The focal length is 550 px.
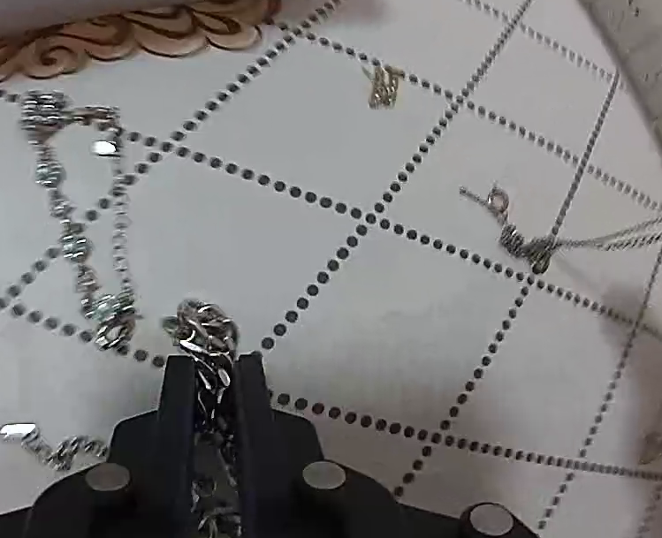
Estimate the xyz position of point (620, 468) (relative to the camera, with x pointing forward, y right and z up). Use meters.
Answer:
(0.180, 0.116, -0.077)

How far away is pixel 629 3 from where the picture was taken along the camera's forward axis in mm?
572

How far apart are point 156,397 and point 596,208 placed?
178 mm

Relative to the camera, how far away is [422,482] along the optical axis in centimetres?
15.0

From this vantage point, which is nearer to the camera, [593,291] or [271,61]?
[271,61]

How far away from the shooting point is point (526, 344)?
17.4 cm

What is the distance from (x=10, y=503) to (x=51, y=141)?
0.100 meters

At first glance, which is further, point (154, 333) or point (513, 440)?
point (513, 440)

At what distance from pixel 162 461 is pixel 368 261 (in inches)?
3.55

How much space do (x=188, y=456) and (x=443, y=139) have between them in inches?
5.33

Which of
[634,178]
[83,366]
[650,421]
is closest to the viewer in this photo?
[83,366]

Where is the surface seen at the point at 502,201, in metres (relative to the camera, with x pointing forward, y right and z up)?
(0.184, 0.061, 0.022)

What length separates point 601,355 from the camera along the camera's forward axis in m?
0.186

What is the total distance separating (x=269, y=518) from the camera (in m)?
0.078

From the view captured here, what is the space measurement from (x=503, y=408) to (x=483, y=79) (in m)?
0.119

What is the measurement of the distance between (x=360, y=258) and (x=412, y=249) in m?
0.018

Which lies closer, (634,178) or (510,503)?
(510,503)

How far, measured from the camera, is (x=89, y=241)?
131mm

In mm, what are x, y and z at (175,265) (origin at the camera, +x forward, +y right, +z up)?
(139, -41, 1)

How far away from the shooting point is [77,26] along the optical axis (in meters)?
0.144

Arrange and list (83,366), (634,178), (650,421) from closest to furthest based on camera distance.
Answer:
1. (83,366)
2. (650,421)
3. (634,178)

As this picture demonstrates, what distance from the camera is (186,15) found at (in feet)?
0.518

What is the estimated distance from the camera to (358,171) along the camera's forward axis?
165mm
